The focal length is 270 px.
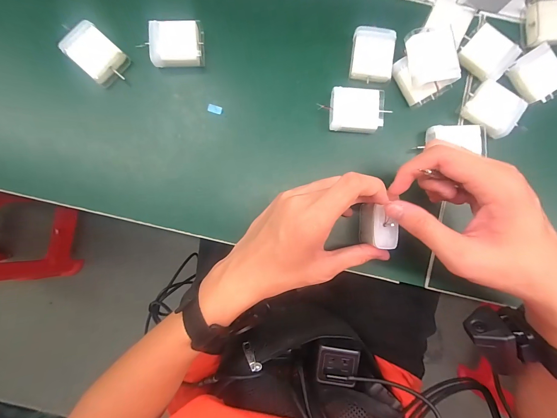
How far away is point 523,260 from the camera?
182 mm

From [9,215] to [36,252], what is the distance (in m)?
0.150

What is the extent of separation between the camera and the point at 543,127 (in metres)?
0.396

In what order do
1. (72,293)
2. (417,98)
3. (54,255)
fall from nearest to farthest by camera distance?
(417,98) < (54,255) < (72,293)

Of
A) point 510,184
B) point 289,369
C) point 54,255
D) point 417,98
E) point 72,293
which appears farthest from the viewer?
point 72,293

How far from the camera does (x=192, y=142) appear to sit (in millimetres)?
281

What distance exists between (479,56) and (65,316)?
4.566ft

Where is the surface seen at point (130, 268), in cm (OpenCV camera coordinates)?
(-60.0, 24.3, 108.7)

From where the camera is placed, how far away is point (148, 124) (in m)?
0.282

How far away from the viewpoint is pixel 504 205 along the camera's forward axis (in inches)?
7.06

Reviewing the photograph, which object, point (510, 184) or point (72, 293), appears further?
point (72, 293)

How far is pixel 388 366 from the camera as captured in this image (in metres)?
0.391

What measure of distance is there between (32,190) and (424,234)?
455mm

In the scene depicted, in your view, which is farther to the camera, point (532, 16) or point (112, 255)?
point (112, 255)

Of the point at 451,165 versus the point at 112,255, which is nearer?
the point at 451,165

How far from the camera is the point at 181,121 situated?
281 mm

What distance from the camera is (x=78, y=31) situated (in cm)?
25.9

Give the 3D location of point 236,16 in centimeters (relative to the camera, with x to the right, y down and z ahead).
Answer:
(-4.5, -20.3, 28.2)

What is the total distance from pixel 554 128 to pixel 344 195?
0.418 meters

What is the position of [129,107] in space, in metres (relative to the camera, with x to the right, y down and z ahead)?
(-0.158, -0.107, 0.283)

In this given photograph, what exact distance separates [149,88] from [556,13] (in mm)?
430

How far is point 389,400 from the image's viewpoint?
1.029 ft

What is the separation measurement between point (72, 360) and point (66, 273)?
0.390 meters
